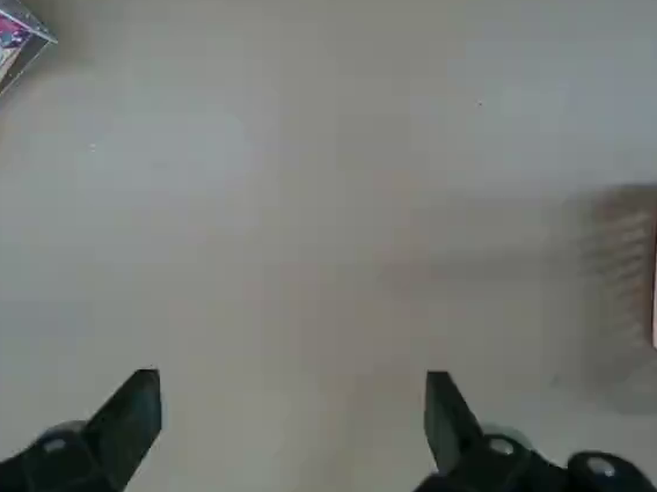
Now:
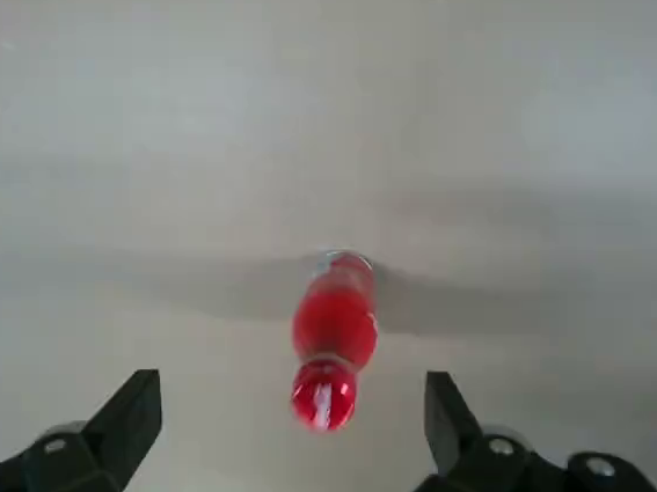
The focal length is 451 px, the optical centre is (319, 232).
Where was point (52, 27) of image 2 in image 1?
[108, 125]
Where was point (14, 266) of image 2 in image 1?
[98, 285]
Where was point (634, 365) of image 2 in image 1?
[510, 276]
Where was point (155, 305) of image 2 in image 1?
[199, 293]
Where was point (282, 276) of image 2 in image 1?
[279, 259]
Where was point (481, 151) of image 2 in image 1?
[389, 159]
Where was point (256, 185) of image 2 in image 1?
[254, 204]
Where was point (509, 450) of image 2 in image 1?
on the gripper
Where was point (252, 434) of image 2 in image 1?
[276, 371]
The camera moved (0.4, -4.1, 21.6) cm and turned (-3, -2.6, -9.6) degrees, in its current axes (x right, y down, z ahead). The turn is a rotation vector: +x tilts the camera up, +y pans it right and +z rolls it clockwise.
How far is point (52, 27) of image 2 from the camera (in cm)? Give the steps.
Match in image 1: (108, 125)
Lens distortion: small
With the camera's turn undone = (108, 125) rotated by (3, 2.6, 9.6) degrees = (152, 70)
Disparity in x = 152 − 52 = 100 px
Pixels from centre = 152 − 319 = -167 px
Depth = (focal length × move right − pixels from centre × move ahead) / disparity = (451 × 0.4 − (-167) × 21.6) / 100 = (180.4 − (-3607.2)) / 100 = 3787.6 / 100 = 37.9 cm
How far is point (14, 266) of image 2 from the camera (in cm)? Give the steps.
Match in image 1: (98, 285)
Lens distortion: small
With the camera's turn undone = (98, 285) rotated by (3, 2.6, 9.6) degrees = (120, 225)
Disparity in x = 120 − 14 = 106 px
Pixels from centre = 120 − 319 = -199 px
Depth = (focal length × move right − pixels from centre × move ahead) / disparity = (451 × 0.4 − (-199) × 21.6) / 106 = (180.4 − (-4298.4)) / 106 = 4478.8 / 106 = 42.3 cm
